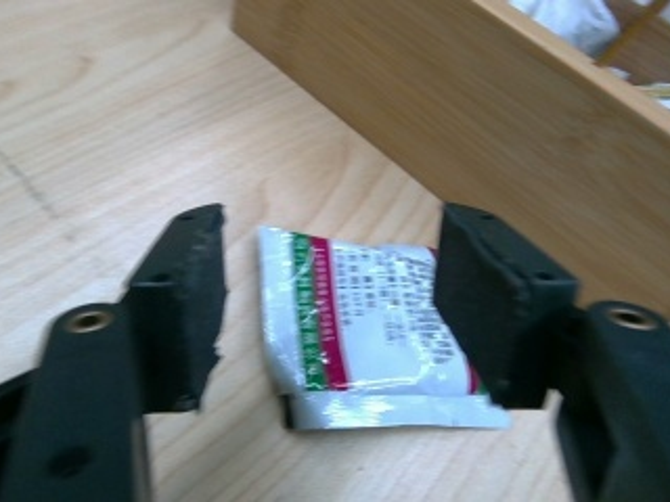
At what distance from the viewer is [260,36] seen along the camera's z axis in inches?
8.48

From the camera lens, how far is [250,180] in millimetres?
177

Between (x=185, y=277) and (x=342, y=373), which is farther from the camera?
(x=342, y=373)

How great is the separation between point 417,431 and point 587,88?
119 mm

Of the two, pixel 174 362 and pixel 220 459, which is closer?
pixel 174 362

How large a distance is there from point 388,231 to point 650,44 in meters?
0.13

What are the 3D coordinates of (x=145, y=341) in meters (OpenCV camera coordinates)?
(-0.033, 0.016, 0.077)

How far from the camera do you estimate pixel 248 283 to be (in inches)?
6.06

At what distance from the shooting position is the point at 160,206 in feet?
0.52

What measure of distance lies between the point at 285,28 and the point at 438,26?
0.248 ft

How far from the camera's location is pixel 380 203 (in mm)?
191

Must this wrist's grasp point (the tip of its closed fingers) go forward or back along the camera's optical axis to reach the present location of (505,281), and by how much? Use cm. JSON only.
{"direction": "back", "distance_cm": 4.1}

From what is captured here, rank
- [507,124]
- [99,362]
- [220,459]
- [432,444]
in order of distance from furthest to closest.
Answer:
[507,124]
[432,444]
[220,459]
[99,362]

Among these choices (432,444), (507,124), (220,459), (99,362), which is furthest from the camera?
(507,124)

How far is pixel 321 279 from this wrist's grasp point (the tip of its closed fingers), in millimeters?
41

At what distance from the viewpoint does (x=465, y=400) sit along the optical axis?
0.15m

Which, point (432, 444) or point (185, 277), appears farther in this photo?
point (432, 444)

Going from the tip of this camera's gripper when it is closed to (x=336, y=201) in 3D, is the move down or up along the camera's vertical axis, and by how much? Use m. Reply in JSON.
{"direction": "up", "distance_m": 0.022}

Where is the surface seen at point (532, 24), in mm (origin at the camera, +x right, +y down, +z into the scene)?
(64, -74, 152)

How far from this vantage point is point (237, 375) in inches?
5.38

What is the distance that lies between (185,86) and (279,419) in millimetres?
145

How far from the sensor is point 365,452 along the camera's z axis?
5.38 inches

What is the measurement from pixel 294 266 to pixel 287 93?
0.326ft

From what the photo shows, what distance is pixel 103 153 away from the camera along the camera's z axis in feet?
0.54

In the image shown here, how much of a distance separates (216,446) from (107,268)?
66 mm

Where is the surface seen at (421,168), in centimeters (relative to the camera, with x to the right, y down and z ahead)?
(3.7, -3.6, 19.9)

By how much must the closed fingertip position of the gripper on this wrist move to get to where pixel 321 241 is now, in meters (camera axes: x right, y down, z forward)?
(-0.007, -0.005, 0.047)
